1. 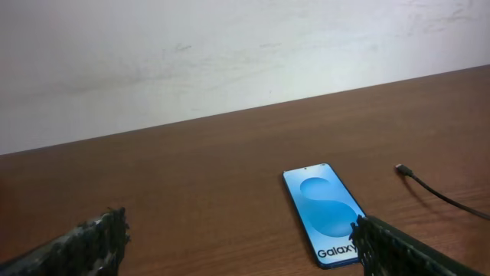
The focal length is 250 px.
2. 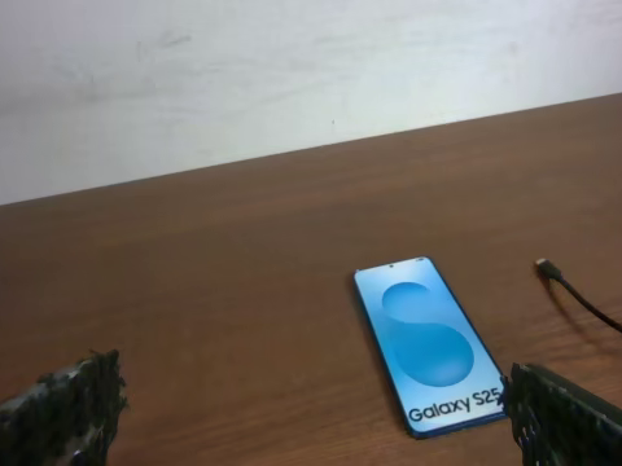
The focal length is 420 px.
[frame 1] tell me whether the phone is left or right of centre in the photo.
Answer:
right
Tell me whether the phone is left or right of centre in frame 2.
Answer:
right
